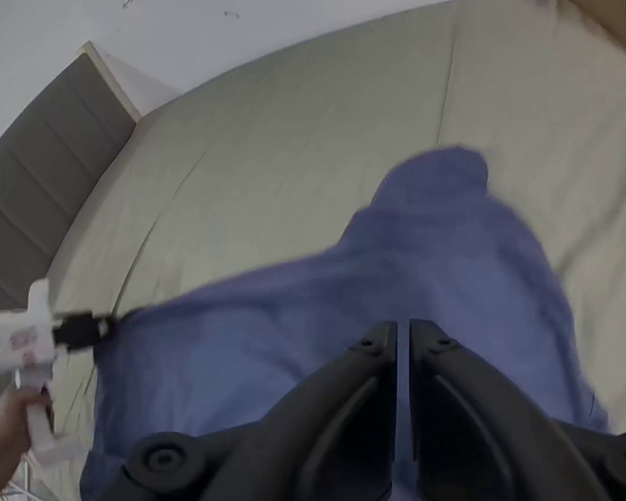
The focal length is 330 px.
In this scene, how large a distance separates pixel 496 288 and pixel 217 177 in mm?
493

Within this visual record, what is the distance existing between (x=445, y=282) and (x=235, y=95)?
2.445 feet

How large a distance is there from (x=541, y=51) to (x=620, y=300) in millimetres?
456

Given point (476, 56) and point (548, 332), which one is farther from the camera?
point (476, 56)

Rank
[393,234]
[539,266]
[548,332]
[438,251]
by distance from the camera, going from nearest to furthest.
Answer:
[548,332] < [539,266] < [438,251] < [393,234]

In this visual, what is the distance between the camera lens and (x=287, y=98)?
64.7 centimetres

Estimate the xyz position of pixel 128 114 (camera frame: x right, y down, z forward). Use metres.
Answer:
(-0.758, -0.479, 1.136)

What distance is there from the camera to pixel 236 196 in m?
0.522

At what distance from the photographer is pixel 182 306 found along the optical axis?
434 mm

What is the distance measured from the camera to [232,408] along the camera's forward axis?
0.320m

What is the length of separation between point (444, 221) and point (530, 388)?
181 millimetres

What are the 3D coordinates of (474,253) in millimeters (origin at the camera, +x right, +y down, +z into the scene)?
(149, 6, 286)

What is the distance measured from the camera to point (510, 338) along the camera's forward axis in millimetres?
233

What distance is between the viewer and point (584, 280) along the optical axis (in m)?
0.224

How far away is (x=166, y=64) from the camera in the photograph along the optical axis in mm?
998

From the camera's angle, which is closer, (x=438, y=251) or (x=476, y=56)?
(x=438, y=251)

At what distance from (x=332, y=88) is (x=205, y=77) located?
66.2 centimetres

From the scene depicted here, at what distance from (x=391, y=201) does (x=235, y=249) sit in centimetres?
22.1

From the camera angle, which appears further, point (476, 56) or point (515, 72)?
point (476, 56)

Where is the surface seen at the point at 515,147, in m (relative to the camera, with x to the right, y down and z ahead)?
(0.237, -0.117, 0.327)

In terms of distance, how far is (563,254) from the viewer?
24.4cm

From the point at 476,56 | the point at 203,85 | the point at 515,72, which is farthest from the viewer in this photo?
the point at 203,85

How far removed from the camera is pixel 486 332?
0.245m
